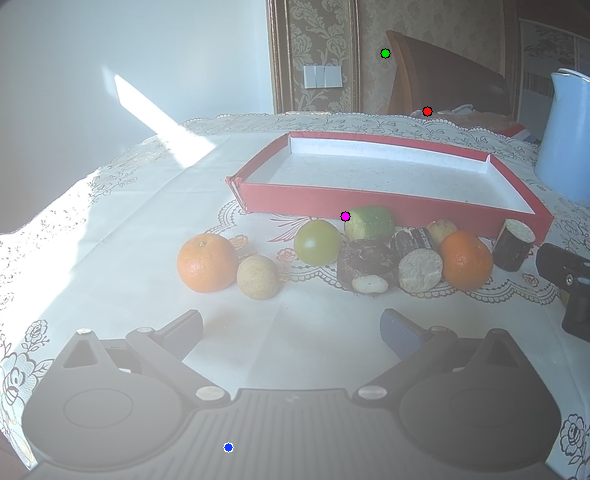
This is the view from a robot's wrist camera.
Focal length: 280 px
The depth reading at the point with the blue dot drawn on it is 42 mm.
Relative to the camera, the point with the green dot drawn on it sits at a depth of 1027 mm.
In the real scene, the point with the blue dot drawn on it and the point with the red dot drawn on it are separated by 1481 mm, point to point.
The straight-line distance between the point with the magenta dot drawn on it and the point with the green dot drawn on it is 1270 mm.
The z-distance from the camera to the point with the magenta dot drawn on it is 217 mm.
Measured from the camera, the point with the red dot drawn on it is 1142 mm away.
